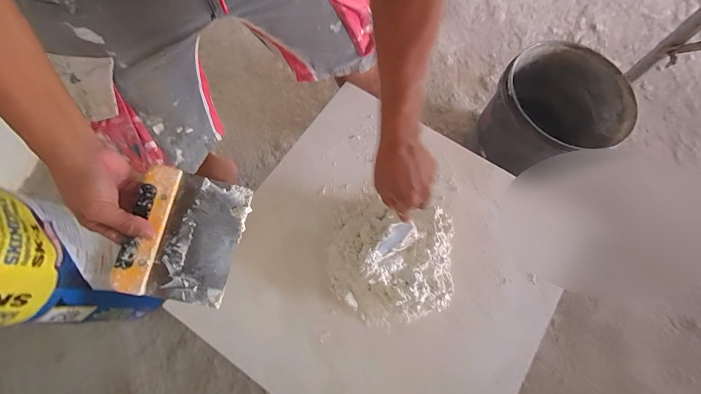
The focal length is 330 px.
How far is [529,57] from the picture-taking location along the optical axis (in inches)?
33.54

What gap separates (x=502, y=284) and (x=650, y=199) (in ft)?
3.018

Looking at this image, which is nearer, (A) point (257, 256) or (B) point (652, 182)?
(A) point (257, 256)

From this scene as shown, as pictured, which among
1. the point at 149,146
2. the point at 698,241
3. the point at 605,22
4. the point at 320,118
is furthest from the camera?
the point at 605,22

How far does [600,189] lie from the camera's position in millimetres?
1190

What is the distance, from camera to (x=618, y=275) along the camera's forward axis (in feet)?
3.354

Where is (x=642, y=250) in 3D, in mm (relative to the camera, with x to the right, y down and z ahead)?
(958, 177, 1070)

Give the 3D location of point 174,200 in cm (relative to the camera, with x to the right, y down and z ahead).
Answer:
(-20.9, 0.4, 38.6)

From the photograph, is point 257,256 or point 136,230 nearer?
point 136,230

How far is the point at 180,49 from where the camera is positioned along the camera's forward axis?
492mm

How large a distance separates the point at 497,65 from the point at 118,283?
4.404ft

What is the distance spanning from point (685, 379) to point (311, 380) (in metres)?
1.069

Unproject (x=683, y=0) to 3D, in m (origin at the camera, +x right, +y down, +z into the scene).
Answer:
(1.398, -0.827, 1.368)

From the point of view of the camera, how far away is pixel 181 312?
0.588 m

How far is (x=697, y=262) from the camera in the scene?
104.4cm

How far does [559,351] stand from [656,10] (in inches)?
57.29

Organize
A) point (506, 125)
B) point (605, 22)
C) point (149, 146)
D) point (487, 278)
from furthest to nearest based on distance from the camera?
point (605, 22) → point (506, 125) → point (487, 278) → point (149, 146)

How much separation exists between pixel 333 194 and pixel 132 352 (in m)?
0.727

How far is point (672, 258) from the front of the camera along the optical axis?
1048 mm

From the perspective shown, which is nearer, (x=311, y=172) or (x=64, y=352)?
(x=311, y=172)

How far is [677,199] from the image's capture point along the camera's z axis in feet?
3.656

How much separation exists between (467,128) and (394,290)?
783mm

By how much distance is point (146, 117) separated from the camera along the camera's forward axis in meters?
0.503
